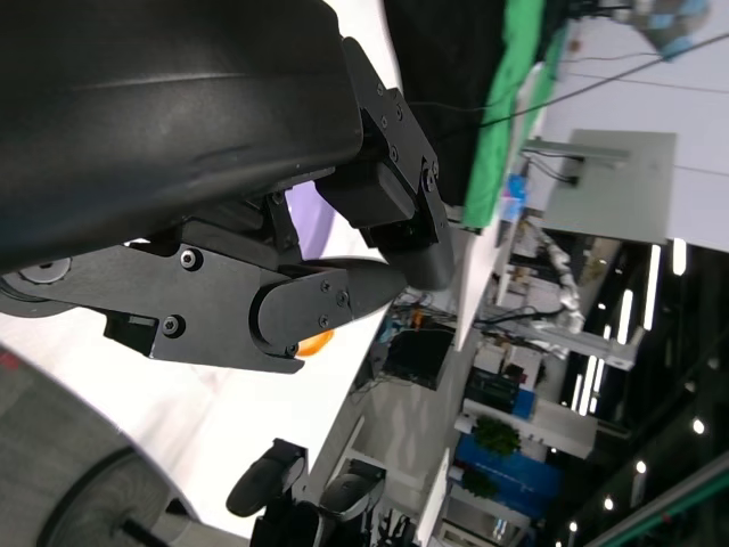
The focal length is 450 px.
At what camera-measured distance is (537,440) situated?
6.09 meters

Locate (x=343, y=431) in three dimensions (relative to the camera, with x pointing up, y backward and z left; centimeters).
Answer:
(-107.3, -306.5, 18.7)

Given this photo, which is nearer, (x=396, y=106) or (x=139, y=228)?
(x=139, y=228)

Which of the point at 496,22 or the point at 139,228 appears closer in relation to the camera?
the point at 139,228

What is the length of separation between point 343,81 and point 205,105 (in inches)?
1.25

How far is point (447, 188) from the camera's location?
113.6cm

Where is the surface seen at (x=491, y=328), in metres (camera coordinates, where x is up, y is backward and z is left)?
(-0.340, -2.776, -0.741)

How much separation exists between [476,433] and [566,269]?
461.7 centimetres

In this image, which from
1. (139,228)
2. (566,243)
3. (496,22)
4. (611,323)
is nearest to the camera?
(139,228)

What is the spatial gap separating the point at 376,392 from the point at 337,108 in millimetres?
3363

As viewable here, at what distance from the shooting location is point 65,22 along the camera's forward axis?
0.171 feet

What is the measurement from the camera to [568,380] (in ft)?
20.30

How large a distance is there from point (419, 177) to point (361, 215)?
2.2 cm

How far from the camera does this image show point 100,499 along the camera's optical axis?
131.2 centimetres

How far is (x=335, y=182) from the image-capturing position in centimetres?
13.0

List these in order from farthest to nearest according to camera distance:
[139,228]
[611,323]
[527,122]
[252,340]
[611,323] → [527,122] → [252,340] → [139,228]

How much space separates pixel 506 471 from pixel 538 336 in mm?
4242

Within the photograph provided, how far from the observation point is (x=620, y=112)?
6.250 ft

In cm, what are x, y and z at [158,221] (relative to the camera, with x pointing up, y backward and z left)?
(0.7, -6.4, 3.0)

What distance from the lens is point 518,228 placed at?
2.84 m

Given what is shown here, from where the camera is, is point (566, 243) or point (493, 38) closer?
point (493, 38)

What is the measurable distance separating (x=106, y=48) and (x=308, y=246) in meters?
0.47

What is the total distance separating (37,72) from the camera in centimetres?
5.0
